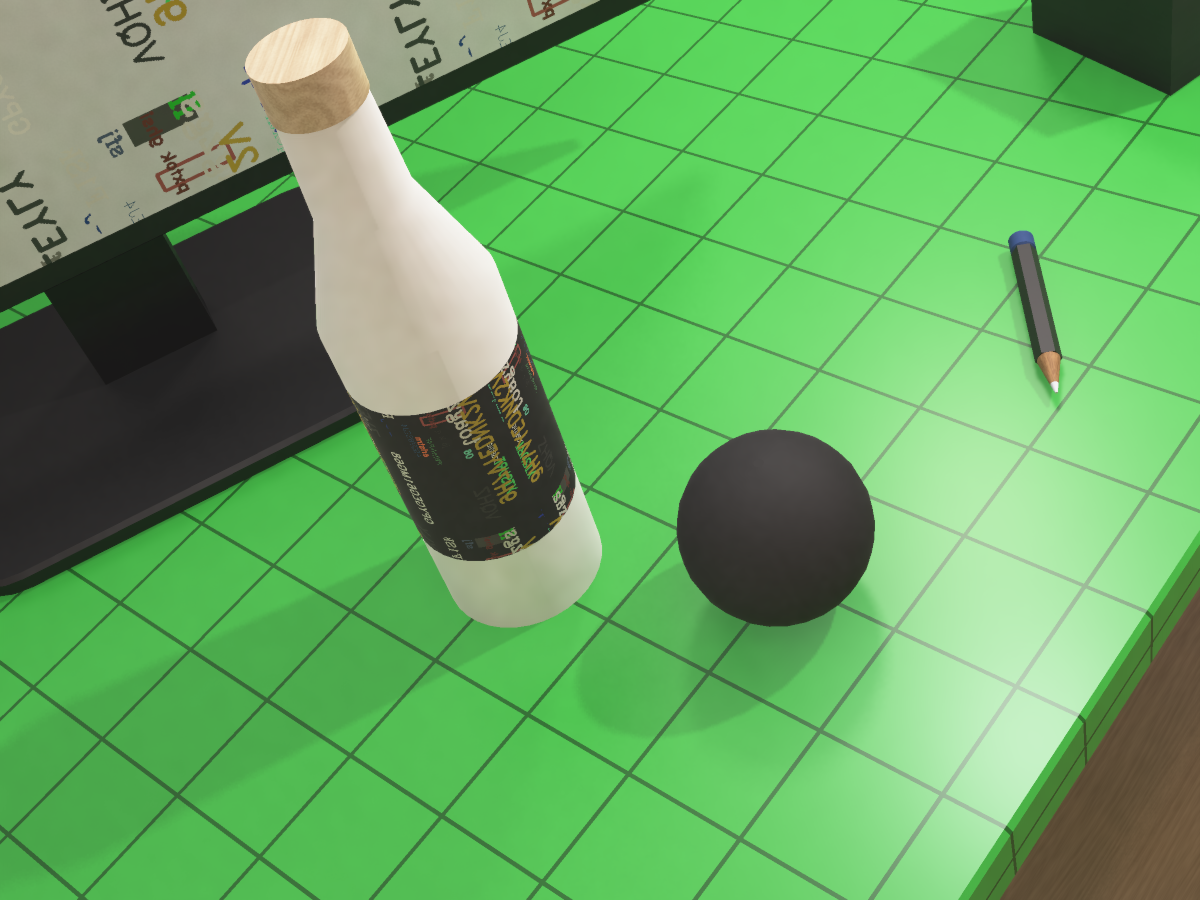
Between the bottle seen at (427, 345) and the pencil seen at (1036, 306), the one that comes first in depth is the bottle.
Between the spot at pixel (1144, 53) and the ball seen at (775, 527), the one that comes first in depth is the ball seen at (775, 527).
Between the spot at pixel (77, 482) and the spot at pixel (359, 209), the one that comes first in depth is the spot at pixel (359, 209).
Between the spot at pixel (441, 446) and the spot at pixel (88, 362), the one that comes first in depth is the spot at pixel (441, 446).
